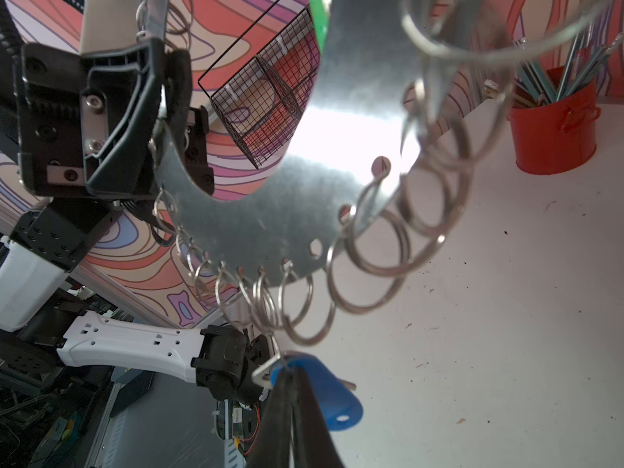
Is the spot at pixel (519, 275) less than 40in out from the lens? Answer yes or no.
Yes
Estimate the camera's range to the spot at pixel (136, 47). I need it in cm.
9.7
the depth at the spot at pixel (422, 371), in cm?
36.1
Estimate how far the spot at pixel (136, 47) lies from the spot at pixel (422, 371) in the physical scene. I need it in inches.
16.4
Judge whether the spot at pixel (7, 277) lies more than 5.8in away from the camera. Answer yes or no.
Yes
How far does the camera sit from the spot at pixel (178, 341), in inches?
15.3
